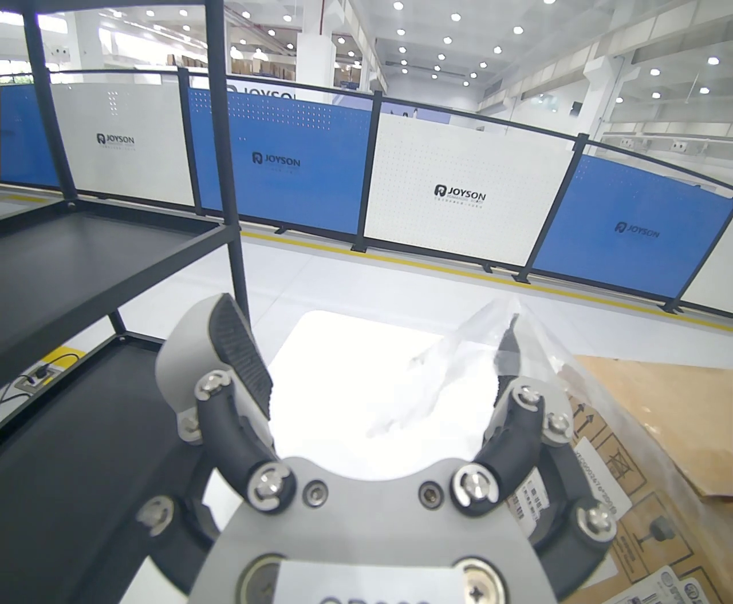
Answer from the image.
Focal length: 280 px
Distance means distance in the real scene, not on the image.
As the crow flies, pixel column 390, row 372 to pixel column 642, row 249 is 3.0 m.
Pixel column 390, row 372 is at a depth of 0.4 m.
When pixel column 642, row 249 and pixel column 661, row 353 are compared by camera distance, the farther is pixel column 642, row 249.
